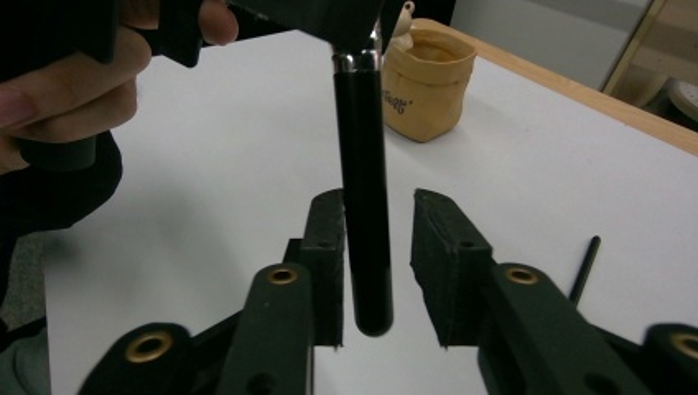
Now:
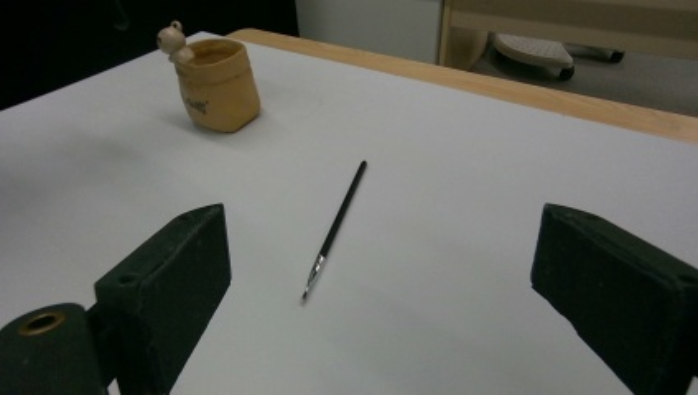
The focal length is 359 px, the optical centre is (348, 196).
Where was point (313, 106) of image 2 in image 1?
[517, 136]
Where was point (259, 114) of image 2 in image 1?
[452, 130]
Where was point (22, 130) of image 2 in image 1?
[204, 75]
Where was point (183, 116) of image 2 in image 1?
hidden
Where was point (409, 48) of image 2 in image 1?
[568, 76]
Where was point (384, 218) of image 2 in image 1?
[631, 335]
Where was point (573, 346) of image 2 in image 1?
out of view
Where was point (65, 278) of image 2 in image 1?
[230, 269]
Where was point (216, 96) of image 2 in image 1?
[424, 98]
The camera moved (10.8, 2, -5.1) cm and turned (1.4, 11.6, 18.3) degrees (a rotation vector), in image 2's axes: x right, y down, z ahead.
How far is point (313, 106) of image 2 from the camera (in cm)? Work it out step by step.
In image 1: (517, 136)
Lens distortion: small
Without the rotation = (517, 136) rotated by (-1.4, -11.6, -18.3) degrees = (412, 113)
Disparity in x = 412 - 313 = 99 px
Pixels from centre = 412 - 348 = 64 px
Depth = (focal length · move right - pixels from centre · move ahead) / disparity = (359 · 10.8 - 64 · (-5.1)) / 99 = (3877.2 - (-326.4)) / 99 = 4203.6 / 99 = 42.5 cm
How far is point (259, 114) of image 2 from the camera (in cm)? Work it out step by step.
In image 1: (452, 130)
Lens distortion: small
Without the rotation = (452, 130) rotated by (-1.4, -11.6, -18.3) degrees = (354, 124)
Disparity in x = 354 - 259 = 95 px
Pixels from centre = 354 - 348 = 6 px
Depth = (focal length · move right - pixels from centre · move ahead) / disparity = (359 · 10.8 - 6 · (-5.1)) / 95 = (3877.2 - (-30.6)) / 95 = 3907.8 / 95 = 41.1 cm
